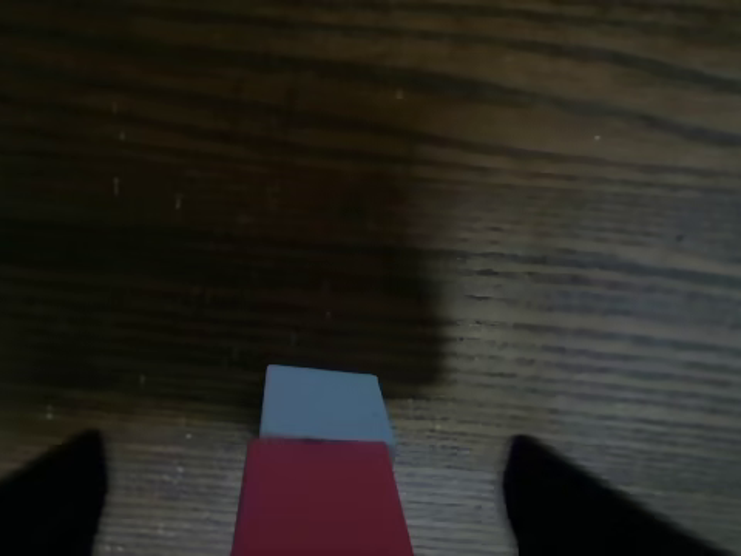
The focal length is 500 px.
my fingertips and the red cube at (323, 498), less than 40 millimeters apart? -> yes
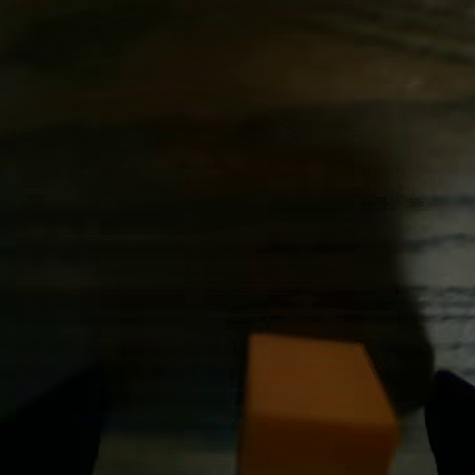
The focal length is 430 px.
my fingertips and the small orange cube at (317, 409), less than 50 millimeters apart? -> yes
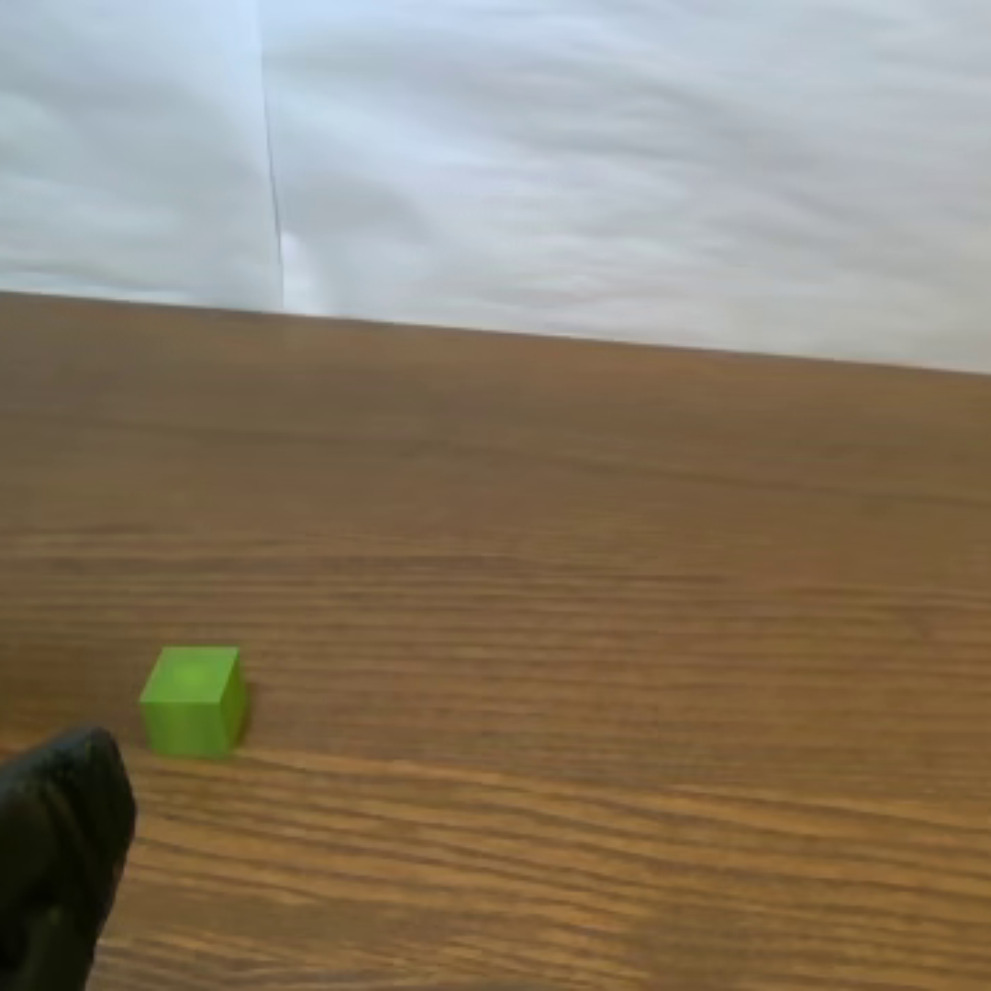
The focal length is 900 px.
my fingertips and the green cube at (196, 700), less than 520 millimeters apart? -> yes
